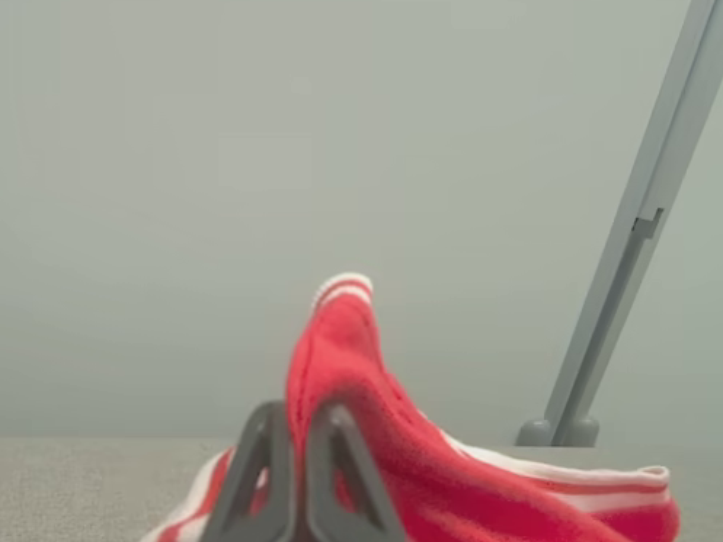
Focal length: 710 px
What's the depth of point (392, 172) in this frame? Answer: 67.8 cm
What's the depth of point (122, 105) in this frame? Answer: 58.3 cm
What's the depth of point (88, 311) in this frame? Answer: 62.6 cm
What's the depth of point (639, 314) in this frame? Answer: 83.4 cm
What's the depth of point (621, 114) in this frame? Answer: 73.6 cm
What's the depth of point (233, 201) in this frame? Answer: 63.8 cm
